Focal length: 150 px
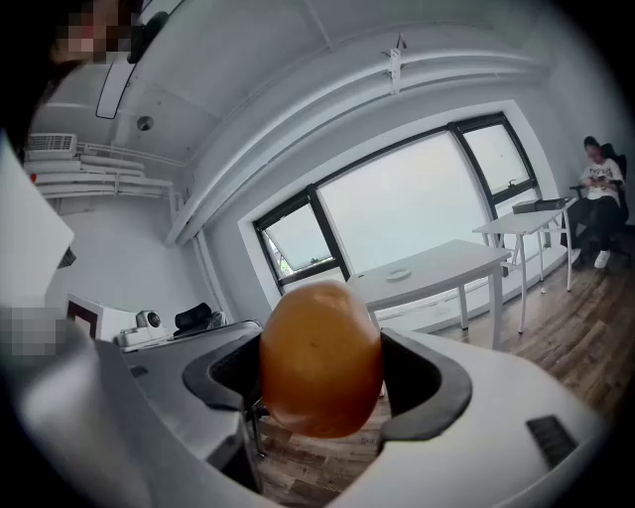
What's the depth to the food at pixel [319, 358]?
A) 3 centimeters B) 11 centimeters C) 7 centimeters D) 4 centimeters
C

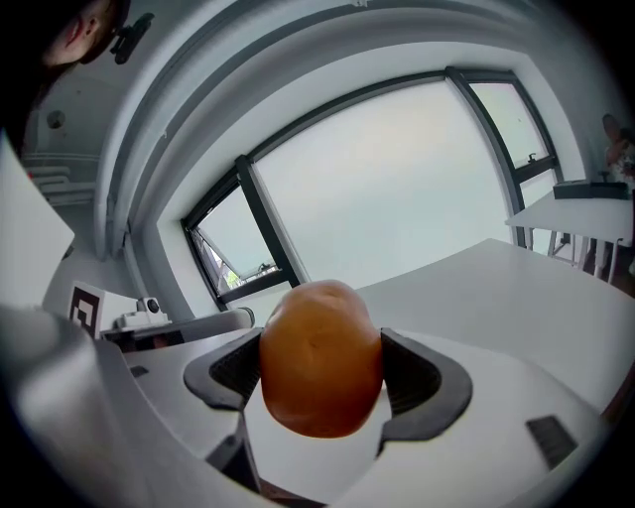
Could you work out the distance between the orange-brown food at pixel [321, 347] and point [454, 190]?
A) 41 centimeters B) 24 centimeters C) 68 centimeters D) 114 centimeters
D

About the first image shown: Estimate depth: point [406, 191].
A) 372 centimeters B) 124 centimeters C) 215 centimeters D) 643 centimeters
B

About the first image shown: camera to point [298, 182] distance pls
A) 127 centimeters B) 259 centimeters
A

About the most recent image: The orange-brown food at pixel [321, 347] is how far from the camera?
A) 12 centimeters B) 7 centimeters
B

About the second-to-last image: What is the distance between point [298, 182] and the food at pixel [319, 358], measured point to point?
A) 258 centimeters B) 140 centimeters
B

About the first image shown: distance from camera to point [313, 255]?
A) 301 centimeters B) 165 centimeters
B

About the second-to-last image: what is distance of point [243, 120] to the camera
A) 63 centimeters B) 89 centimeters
B

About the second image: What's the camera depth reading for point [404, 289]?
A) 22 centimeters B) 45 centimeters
B

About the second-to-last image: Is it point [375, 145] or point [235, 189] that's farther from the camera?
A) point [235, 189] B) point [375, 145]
A

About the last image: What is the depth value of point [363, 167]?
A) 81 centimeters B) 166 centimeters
A

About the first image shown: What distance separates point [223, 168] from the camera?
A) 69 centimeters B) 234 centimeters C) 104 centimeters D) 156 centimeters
C

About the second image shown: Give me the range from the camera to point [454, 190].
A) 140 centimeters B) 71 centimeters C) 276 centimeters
B

